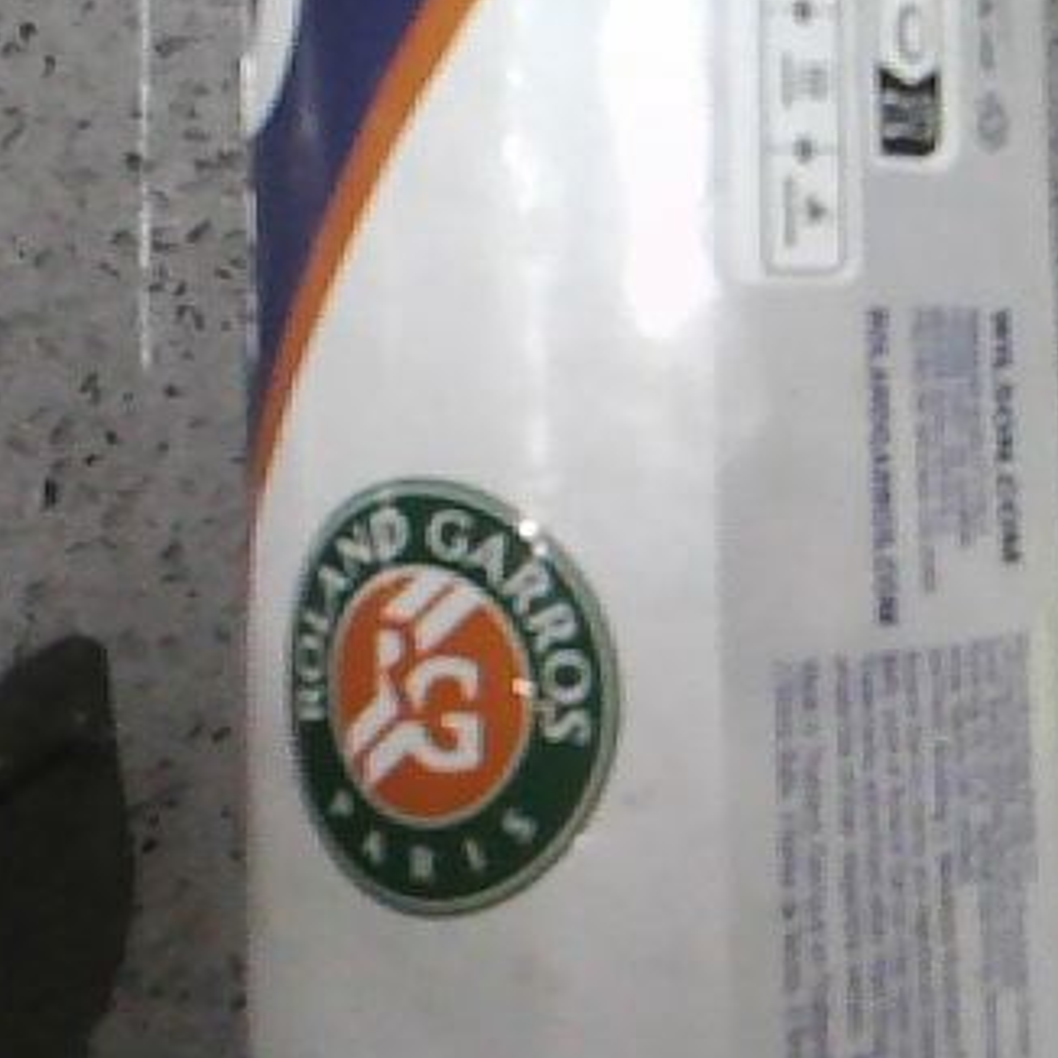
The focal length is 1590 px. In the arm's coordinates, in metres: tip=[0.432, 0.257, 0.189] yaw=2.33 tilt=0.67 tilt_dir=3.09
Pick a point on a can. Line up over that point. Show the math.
Can: pixel (670, 799)
Going straight down, the gripper lands at: (666, 738)
Offset right in the picture ≈ -0.006 m
Offset up in the picture ≈ -0.002 m
Picture right, in the arm's axes = (cos(yaw), sin(yaw)) = (cos(2.33), sin(2.33)) = (-0.688, 0.725)
Picture up, in the arm's axes = (-sin(yaw), cos(yaw)) = (-0.725, -0.688)
Move = offset right * picture right + offset up * picture up = -0.006 * (-0.688, 0.725) + (-0.002) * (-0.725, -0.688) = (0.006, -0.003) m
Goal = tip + move = (0.432, 0.257) + (0.006, -0.003) = (0.438, 0.254) m
Distance to move = sqrt(0.006^2 + (-0.003)^2) = 0.007 m
Already lined up (within 0.02 m)? 0.007 < 0.02, so yes
